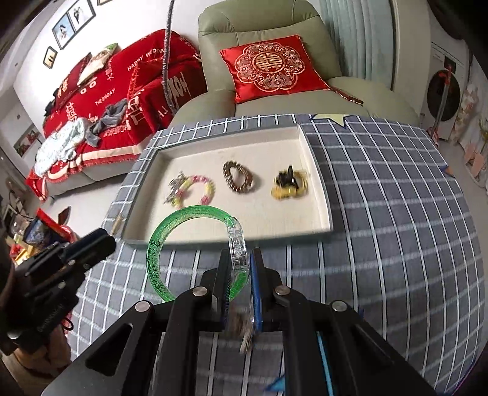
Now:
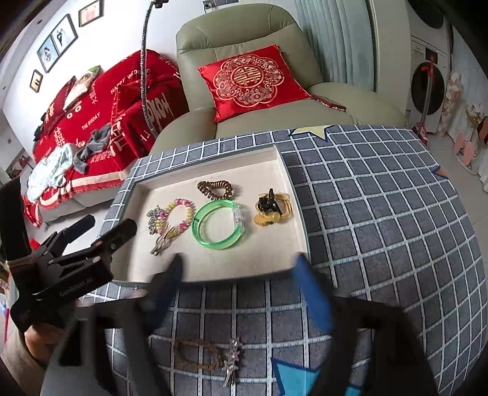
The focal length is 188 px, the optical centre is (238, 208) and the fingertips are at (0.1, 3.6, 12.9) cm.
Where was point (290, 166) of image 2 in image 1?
[312, 146]
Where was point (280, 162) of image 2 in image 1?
[303, 141]
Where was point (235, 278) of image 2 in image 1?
[258, 238]
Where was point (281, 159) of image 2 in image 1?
[305, 138]
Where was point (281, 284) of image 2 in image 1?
[302, 248]
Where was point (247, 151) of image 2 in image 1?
[271, 128]
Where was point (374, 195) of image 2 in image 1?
[388, 180]
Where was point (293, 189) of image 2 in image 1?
[317, 164]
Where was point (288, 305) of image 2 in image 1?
[308, 270]
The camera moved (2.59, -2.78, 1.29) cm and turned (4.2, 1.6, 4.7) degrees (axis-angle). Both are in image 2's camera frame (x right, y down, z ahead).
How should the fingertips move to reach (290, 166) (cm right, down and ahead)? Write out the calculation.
Same point in image 1: (312, 146)
Lens distortion: too large to triangulate
Depth by eye ≈ 30.7 cm
Right of the camera ≈ 8.8 cm
Down from the camera ≈ -7.0 cm
Offset = (right, down, depth) − fingertips = (8.8, -7.0, 30.7) − (0.1, 3.6, 12.9) = (8.7, -10.6, 17.8) cm
Is that point where the fingertips would close? no
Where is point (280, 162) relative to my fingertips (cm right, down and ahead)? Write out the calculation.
Same point in image 1: (303, 141)
Lens distortion: too large to triangulate
Depth by eye ≈ 29.3 cm
Right of the camera ≈ 6.7 cm
Down from the camera ≈ -7.3 cm
Offset = (right, down, depth) − fingertips = (6.7, -7.3, 29.3) − (0.1, 3.6, 12.9) = (6.6, -10.9, 16.4) cm
Is that point where the fingertips would close? no
